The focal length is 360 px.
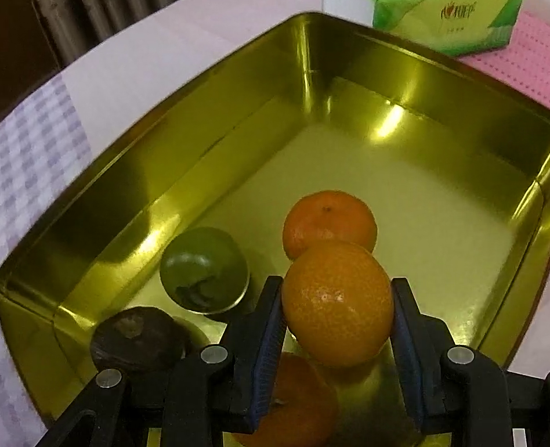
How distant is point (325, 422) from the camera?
106mm

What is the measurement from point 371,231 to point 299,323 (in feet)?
0.176

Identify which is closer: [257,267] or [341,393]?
[341,393]

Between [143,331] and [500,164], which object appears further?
[500,164]

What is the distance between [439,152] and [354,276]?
0.116 meters

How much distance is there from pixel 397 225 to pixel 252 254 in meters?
0.071

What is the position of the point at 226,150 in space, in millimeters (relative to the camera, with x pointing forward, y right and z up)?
(204, -29, 42)

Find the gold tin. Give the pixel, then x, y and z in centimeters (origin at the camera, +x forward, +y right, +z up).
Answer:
(449, 79), at (15.8, 8.9, 7.4)

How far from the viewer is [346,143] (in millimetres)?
194

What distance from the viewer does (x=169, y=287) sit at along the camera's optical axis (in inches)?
5.59

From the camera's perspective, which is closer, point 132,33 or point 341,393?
point 341,393

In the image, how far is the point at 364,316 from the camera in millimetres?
99

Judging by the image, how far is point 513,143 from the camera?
15.4cm

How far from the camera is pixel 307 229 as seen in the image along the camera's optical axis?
139mm

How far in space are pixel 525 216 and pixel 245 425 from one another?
16.4 cm

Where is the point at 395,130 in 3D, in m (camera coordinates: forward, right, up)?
(0.192, 0.068, 0.053)

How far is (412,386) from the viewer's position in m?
0.075

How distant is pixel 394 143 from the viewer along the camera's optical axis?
0.188 metres
